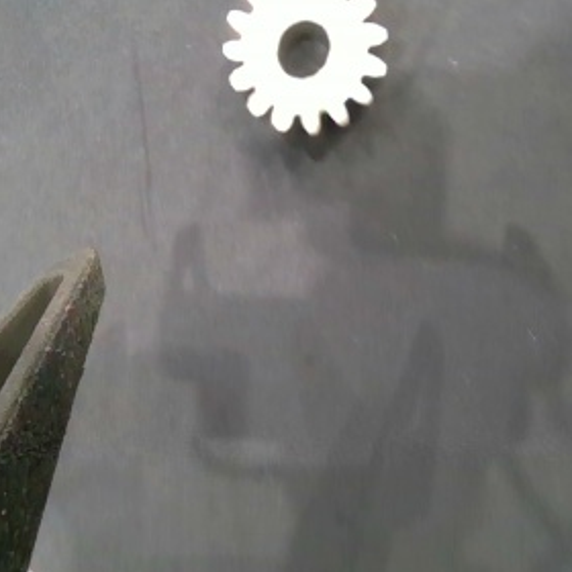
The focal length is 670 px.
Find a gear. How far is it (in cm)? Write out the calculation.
Position in the image: (307, 9)
Edge pixels: (225, 43), (368, 51)
Size in the image = sqrt((368 - 225)^2 + (51 - 43)^2) = 143 px
Actual size: about 3.7 cm
Distance from the camera = focal length * actual size / size in the image = 670 * 3.7 / 143 = 17.3 cm
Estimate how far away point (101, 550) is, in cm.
24.5
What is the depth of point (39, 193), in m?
0.213
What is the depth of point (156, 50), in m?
0.197
